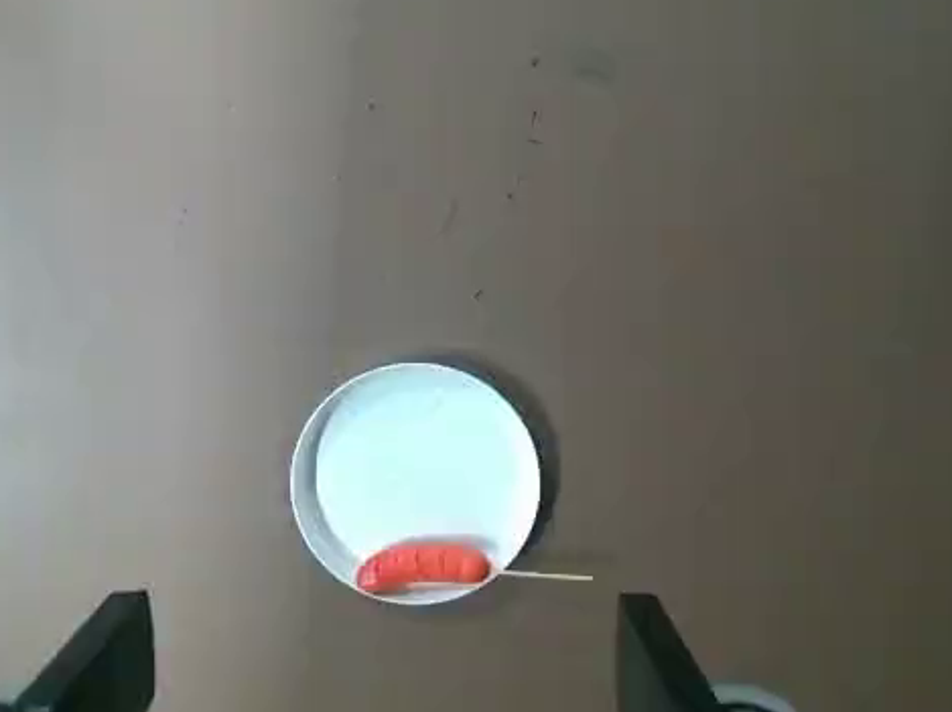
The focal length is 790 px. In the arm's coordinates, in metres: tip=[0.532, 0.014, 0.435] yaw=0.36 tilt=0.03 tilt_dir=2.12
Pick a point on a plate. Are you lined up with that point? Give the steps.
Plate: pixel (415, 453)
Where the gripper would land: (426, 347)
Error right in the picture ≈ -0.010 m
Error up in the picture ≈ -0.080 m
Picture right, in the arm's axes = (cos(yaw), sin(yaw)) = (cos(0.36), sin(0.36)) = (0.936, 0.352)
Picture up, in the arm's axes = (-sin(yaw), cos(yaw)) = (-0.352, 0.936)
Move = error right × picture right + error up × picture up = -0.010 × (0.936, 0.352) + (-0.080) × (-0.352, 0.936) = (0.019, -0.078) m
Goal = tip + move = (0.532, 0.014) + (0.019, -0.078) = (0.551, -0.064) m
Length of the move = √(0.019² + (-0.078)²) = 0.080 m
Lined up (within 0.02 m)? 0.080 ≥ 0.02, so no
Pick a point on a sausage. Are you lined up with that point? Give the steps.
Sausage: pixel (404, 564)
Where the gripper would land: (426, 347)
Error right in the picture ≈ -0.018 m
Error up in the picture ≈ -0.158 m
Picture right, in the arm's axes = (cos(yaw), sin(yaw)) = (cos(0.36), sin(0.36)) = (0.936, 0.352)
Picture up, in the arm's axes = (-sin(yaw), cos(yaw)) = (-0.352, 0.936)
Move = error right × picture right + error up × picture up = -0.018 × (0.936, 0.352) + (-0.158) × (-0.352, 0.936) = (0.039, -0.154) m
Goal = tip + move = (0.532, 0.014) + (0.039, -0.154) = (0.571, -0.140) m
Length of the move = √(0.039² + (-0.154)²) = 0.159 m
Lined up (within 0.02 m)? 0.159 ≥ 0.02, so no
